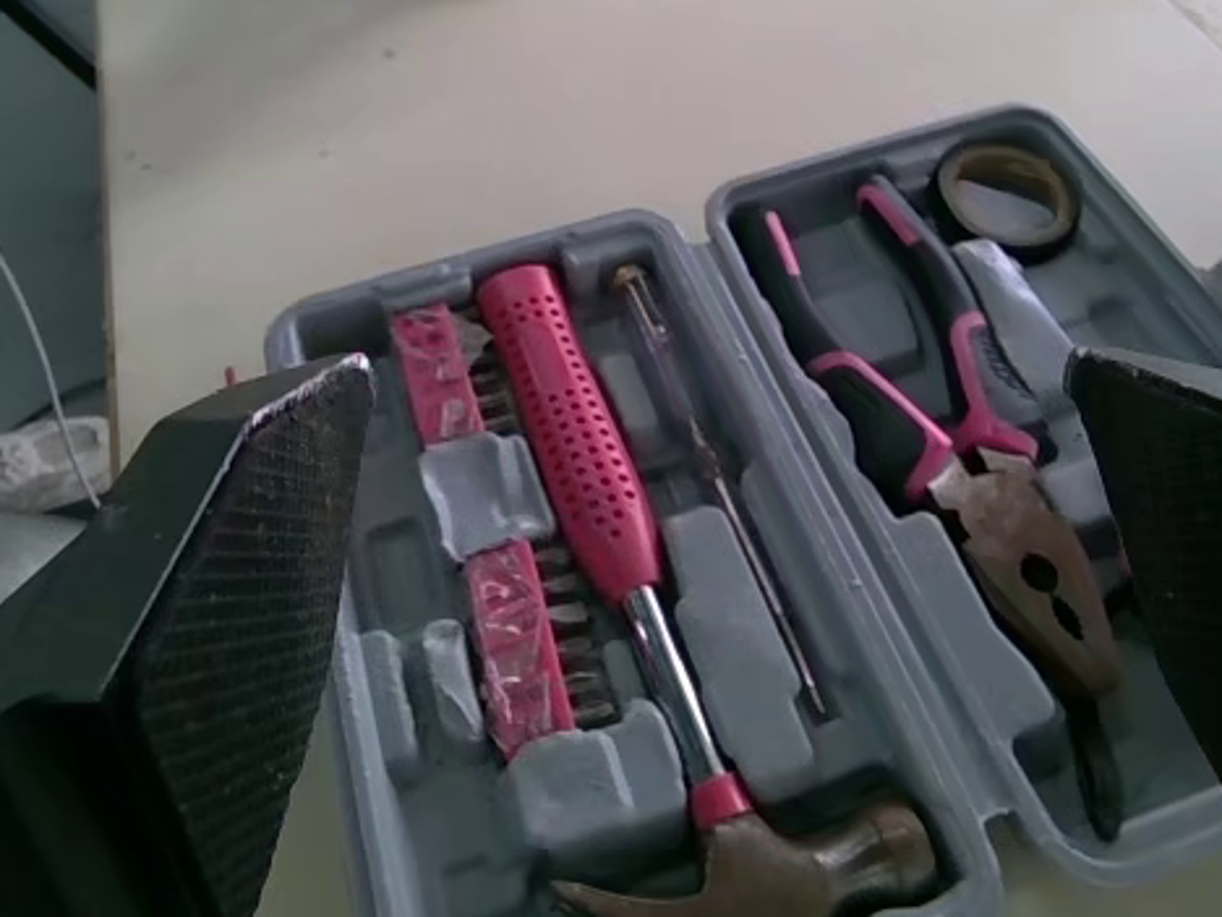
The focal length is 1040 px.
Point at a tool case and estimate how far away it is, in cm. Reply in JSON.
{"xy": [941, 724], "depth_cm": 21.3}
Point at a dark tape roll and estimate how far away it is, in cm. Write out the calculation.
Pixel: (983, 168)
Endpoints: (935, 173), (1075, 221)
Size in the image = √((1075 - 935)² + (221 - 173)²) = 148 px
Actual size ≈ 4.3 cm
Depth = focal length × actual size / size in the image = 1040 × 4.3 / 148 = 30.2 cm
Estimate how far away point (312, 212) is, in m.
0.34
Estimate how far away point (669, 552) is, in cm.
24.5
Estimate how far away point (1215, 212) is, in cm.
31.3
